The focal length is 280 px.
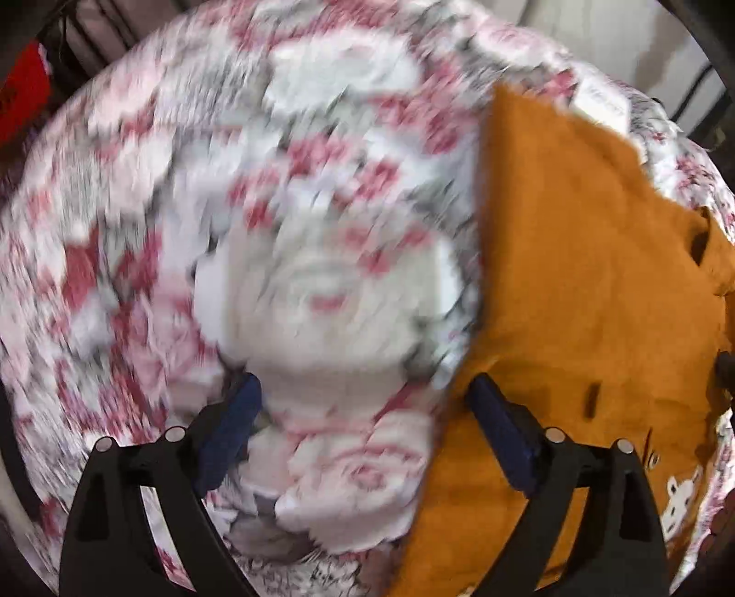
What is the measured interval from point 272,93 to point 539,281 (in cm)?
16.7

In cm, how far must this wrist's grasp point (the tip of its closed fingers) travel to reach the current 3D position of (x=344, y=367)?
2.6

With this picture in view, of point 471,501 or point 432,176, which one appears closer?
point 471,501

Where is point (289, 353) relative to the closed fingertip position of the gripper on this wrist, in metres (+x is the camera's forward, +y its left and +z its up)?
(-0.023, 0.028, 0.014)

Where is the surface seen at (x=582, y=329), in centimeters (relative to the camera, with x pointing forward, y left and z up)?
(9.9, -9.9, -1.3)

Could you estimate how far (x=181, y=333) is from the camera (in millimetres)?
108

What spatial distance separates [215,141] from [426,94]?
0.389 ft

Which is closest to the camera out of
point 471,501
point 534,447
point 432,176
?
point 534,447

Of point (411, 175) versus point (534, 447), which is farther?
point (411, 175)

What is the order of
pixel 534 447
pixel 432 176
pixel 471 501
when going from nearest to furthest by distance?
pixel 534 447, pixel 471 501, pixel 432 176

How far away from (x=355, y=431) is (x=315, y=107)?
15.8 centimetres

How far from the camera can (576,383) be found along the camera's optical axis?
3.82 inches

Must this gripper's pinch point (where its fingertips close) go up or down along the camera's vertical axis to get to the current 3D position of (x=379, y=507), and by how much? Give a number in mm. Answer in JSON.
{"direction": "down", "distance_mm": 55}

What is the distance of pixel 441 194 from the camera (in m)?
0.118

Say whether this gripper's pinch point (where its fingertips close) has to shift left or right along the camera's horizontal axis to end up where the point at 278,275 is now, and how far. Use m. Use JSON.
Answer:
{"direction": "left", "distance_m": 0.034}

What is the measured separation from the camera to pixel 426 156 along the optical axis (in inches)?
4.76

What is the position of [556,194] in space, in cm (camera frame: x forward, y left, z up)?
(10.1, -8.9, 4.9)

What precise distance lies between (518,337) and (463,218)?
56 millimetres

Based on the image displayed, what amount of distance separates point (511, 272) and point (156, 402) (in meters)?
0.169

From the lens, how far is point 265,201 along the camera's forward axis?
118 mm

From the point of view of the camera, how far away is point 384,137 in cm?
12.4

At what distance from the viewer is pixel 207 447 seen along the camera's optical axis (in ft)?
0.206

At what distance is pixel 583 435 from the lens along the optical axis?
0.092m

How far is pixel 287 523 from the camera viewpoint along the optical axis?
0.097m

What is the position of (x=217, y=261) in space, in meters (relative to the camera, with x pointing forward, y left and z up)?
(0.114, 0.064, 0.017)

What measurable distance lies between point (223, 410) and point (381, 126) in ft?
0.465

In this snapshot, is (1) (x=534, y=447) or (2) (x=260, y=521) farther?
(2) (x=260, y=521)
